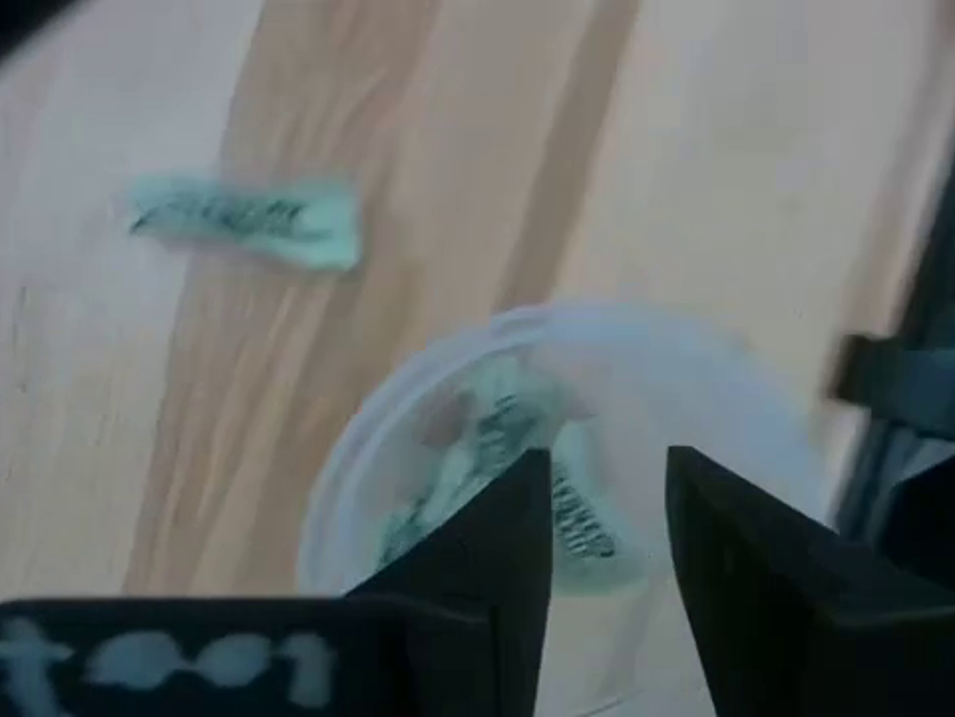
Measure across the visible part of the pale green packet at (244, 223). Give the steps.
True span: about 6.0 cm
Edge pixels: (133, 220), (356, 226)
Apparent span = sqrt((356 - 133)^2 + (226 - 220)^2) = 223 px
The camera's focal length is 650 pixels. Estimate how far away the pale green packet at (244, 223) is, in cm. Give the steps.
Depth = focal length * true span / apparent span = 650 * 6.0 / 223 = 17.5 cm
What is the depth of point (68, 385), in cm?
17.7
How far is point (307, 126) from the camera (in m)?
0.187
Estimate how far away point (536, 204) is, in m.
0.205
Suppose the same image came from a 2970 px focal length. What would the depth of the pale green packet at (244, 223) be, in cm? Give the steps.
Depth = focal length * true span / apparent span = 2970 * 6.0 / 223 = 79.9 cm
